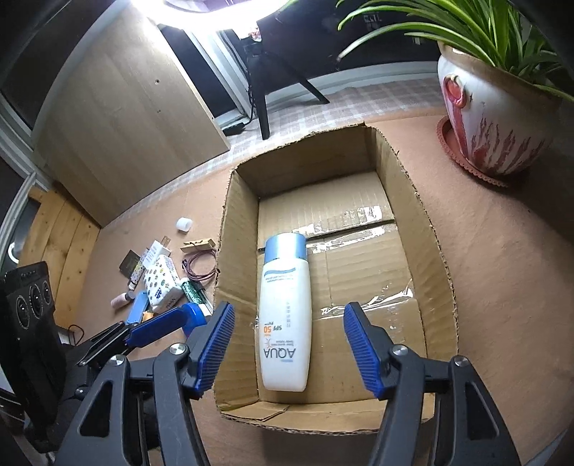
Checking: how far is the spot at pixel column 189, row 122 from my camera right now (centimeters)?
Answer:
approx. 34cm
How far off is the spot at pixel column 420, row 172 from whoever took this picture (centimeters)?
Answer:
approx. 22cm
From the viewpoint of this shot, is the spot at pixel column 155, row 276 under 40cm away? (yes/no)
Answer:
yes
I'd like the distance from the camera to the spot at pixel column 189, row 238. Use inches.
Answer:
approx. 13in
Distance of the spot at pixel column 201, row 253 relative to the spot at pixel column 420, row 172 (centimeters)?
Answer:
approx. 30cm
